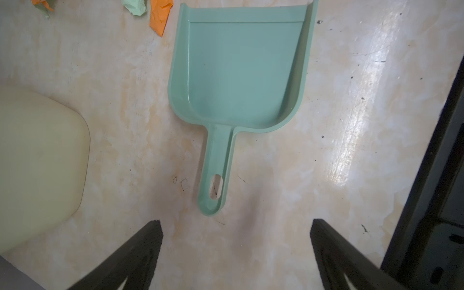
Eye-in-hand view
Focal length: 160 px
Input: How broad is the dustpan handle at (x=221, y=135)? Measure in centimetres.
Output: ~3 cm.
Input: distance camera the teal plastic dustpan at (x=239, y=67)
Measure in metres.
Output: ~0.18 m.
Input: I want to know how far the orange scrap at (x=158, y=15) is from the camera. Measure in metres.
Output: ~0.20 m.
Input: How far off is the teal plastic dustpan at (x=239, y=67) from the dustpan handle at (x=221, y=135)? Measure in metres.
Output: ~0.08 m.
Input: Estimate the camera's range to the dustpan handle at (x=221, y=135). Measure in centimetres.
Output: ~17 cm.
